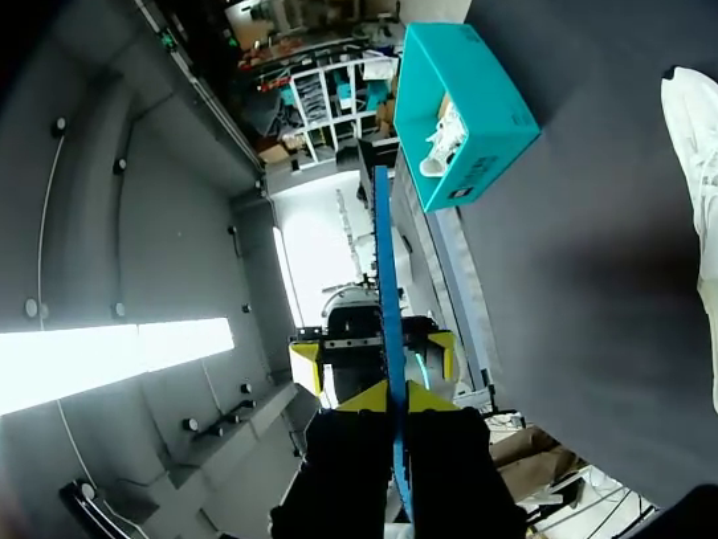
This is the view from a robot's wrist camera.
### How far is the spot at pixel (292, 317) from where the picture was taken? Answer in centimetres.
~489.4 centimetres.

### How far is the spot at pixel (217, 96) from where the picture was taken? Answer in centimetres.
~301.9 centimetres.

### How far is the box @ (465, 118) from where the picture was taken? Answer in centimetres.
~33.6 centimetres.

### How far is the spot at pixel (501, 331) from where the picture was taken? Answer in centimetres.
~71.4 centimetres.

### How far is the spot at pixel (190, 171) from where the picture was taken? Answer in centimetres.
~363.8 centimetres.

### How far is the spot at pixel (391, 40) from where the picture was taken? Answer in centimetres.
~234.1 centimetres.

